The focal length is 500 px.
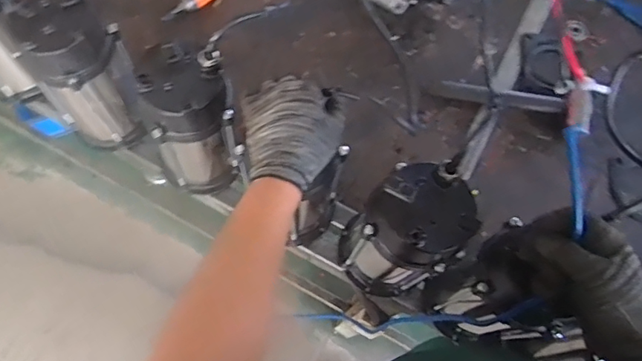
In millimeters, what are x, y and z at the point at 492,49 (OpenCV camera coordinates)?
(325, -249, 996)

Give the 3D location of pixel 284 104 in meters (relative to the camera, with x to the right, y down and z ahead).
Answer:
(-0.042, -0.083, 0.554)

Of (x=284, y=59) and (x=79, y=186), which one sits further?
(x=79, y=186)

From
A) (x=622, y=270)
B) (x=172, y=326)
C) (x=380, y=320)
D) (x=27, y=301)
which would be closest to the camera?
(x=172, y=326)

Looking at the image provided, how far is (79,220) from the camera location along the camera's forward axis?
1553mm

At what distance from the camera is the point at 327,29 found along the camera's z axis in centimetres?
97.0

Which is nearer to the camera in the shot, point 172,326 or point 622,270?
point 172,326

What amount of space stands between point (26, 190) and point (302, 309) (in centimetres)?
97.8

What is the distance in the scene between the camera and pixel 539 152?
901 millimetres

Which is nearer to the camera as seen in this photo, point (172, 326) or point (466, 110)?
point (172, 326)

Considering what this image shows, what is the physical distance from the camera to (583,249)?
0.498 metres

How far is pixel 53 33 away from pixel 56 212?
1085mm

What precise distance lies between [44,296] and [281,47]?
1.110 meters

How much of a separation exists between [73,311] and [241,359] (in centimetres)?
124.6

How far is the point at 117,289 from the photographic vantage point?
1527 mm

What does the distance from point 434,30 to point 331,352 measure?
95.5cm

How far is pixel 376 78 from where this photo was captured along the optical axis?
3.184 ft

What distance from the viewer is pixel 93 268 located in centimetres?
152.8

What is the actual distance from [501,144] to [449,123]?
9.7cm

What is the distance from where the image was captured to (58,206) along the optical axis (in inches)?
61.44

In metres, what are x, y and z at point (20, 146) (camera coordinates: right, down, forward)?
(-1.062, -0.119, 1.704)

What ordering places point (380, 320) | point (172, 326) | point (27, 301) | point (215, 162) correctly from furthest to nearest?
point (27, 301) > point (380, 320) > point (215, 162) > point (172, 326)

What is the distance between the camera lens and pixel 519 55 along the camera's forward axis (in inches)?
38.97
